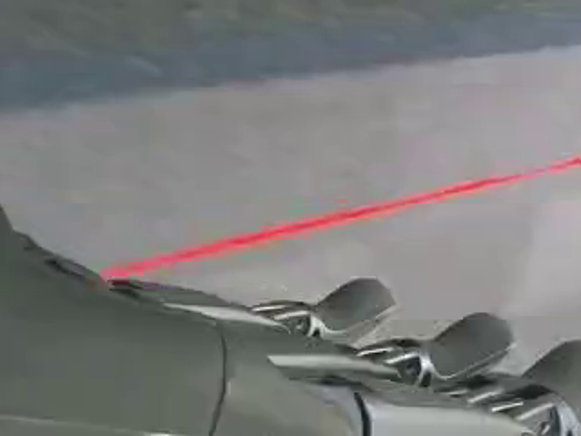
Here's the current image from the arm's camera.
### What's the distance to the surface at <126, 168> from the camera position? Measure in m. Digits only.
1.53

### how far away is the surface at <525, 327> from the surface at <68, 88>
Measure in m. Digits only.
1.68

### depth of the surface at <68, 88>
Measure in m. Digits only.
1.38

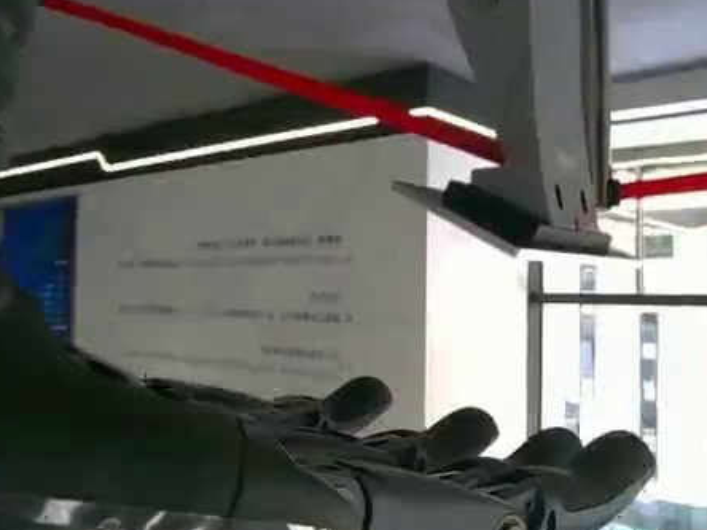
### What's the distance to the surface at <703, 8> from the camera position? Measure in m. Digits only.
2.51

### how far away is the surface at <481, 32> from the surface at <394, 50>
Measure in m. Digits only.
1.96

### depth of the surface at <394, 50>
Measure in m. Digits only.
3.20

